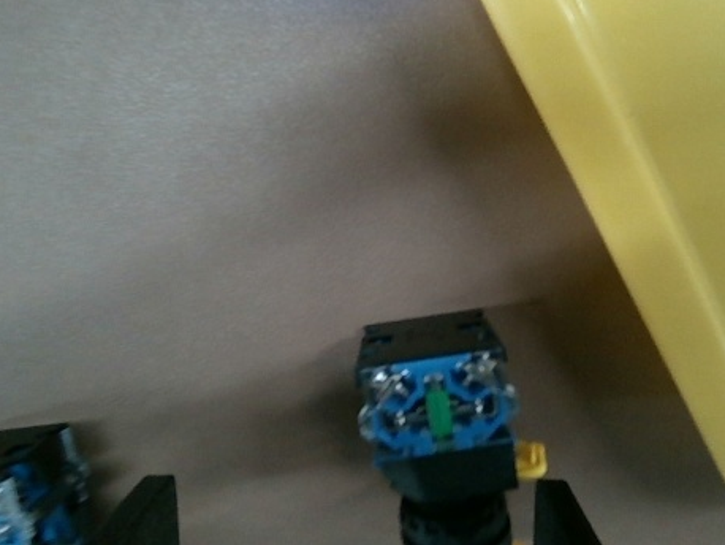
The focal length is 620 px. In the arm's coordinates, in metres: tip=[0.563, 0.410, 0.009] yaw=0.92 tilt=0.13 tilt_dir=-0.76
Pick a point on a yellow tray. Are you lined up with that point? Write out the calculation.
Yellow tray: at (703, 38)
Going straight down, the gripper lands at: (366, 463)
Offset right in the image ≈ 0.083 m
Offset up in the image ≈ 0.115 m
Image right, in the arm's axes = (cos(yaw), sin(yaw)) = (cos(0.92), sin(0.92)) = (0.606, 0.796)
Image up, in the arm's axes = (-sin(yaw), cos(yaw)) = (-0.796, 0.606)
Move = offset right × image right + offset up × image up = 0.083 × (0.606, 0.796) + 0.115 × (-0.796, 0.606) = (-0.041, 0.136) m
Target = tip + move = (0.563, 0.410) + (-0.041, 0.136) = (0.522, 0.546) m
Distance to move = √((-0.041)² + 0.136²) = 0.142 m
Lined up (within 0.02 m)? 0.142 ≥ 0.02, so no
